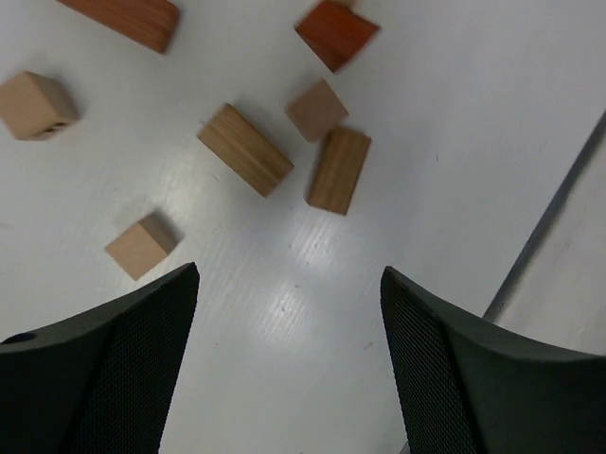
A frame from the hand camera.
Taking the point at (x=447, y=385) as the closer one, how much farther is the small tan cube at (x=140, y=246)? (in cm) Roughly is fine. 16cm
Please tell me the depth of the tan bar at (x=244, y=149) as seen from the camera. (in cm) Roughly is fine. 24cm
Say how much deeper the point at (x=29, y=291) sits than the point at (x=46, y=357). (in cm) Roughly is fine. 21cm
Range to the point at (x=43, y=166)? (in cm) Roughly is fine. 25cm
What distance is the point at (x=462, y=175) from the camera at? (in cm) Roughly is fine. 29cm
